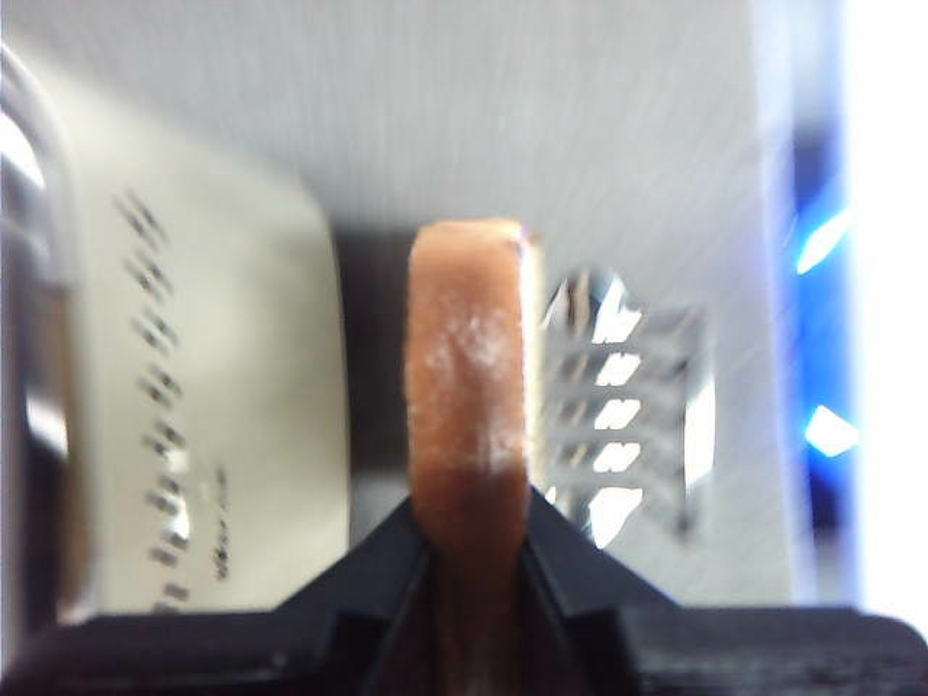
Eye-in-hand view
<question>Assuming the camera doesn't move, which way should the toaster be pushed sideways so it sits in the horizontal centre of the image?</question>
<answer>Right</answer>
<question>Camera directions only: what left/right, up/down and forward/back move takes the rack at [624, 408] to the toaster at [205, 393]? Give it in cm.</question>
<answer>14.1 cm left, 1.3 cm up, 10.0 cm back</answer>
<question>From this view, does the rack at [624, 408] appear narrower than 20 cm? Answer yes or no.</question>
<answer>Yes</answer>
